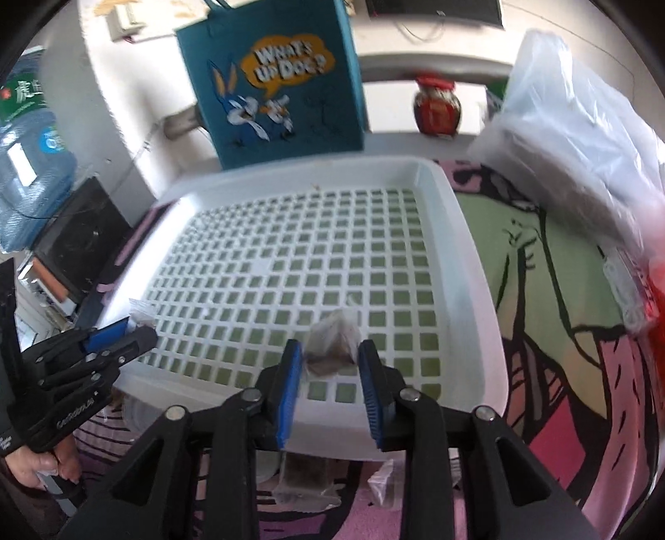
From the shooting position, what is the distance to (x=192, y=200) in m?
0.286

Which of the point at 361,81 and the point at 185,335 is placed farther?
the point at 361,81

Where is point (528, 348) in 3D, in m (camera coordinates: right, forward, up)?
(0.131, 0.126, -0.045)

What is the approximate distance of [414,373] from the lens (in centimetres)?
12.8

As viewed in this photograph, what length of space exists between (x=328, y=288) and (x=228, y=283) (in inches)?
3.38

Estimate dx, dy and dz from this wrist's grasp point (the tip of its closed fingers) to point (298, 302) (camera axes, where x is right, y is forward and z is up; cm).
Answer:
(-2.2, 4.4, 2.1)

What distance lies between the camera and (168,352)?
16.5 centimetres

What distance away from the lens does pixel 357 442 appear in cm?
9.0

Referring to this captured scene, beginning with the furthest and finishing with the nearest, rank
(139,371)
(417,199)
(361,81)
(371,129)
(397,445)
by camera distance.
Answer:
(371,129) → (361,81) → (417,199) → (139,371) → (397,445)

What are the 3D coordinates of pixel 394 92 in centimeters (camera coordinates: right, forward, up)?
(12.3, 37.9, 36.0)

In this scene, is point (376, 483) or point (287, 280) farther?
point (287, 280)

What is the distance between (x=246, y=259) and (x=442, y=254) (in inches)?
6.24

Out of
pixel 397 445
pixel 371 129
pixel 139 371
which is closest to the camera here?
pixel 397 445

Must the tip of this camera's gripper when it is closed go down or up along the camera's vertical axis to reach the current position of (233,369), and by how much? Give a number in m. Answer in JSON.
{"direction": "down", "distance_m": 0.021}

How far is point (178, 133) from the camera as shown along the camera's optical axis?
42.2 centimetres

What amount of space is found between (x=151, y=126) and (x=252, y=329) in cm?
52.8

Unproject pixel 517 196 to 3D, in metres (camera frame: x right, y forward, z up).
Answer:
(0.210, 0.217, 0.093)

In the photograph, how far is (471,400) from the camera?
98 mm

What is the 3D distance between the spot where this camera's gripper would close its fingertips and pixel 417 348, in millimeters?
50

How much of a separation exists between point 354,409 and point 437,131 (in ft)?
1.353

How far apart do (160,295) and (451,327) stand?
0.246 metres

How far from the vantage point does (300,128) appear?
0.341 m

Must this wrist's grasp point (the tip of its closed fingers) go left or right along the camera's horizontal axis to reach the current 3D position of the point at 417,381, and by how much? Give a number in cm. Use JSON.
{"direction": "right", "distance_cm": 4.6}

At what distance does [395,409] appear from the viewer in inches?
2.90

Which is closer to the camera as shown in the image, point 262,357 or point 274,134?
point 262,357

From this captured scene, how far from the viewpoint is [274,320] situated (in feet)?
0.550

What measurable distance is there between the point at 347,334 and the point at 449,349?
0.202 ft
